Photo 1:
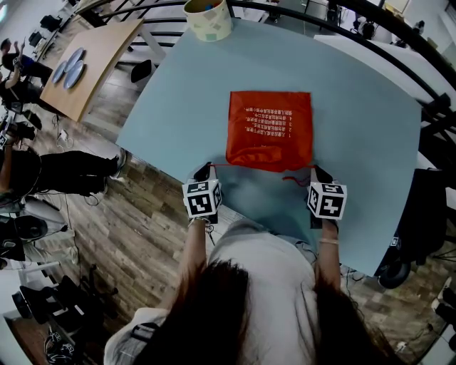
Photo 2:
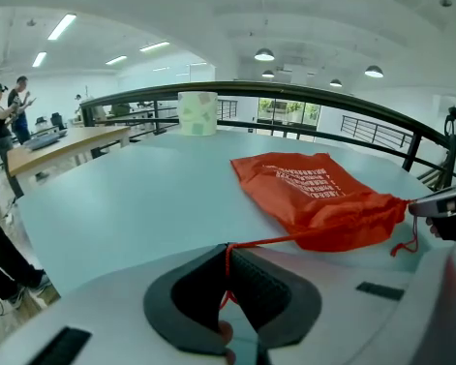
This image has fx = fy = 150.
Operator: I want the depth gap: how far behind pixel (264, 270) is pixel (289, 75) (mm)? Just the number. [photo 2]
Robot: 4604
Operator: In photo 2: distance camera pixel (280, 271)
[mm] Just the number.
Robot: 70
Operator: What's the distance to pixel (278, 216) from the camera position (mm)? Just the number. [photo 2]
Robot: 185
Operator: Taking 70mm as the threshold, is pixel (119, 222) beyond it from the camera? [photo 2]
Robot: yes
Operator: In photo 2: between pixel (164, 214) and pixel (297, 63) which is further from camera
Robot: pixel (297, 63)
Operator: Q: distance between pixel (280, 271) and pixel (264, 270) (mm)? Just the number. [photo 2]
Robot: 8
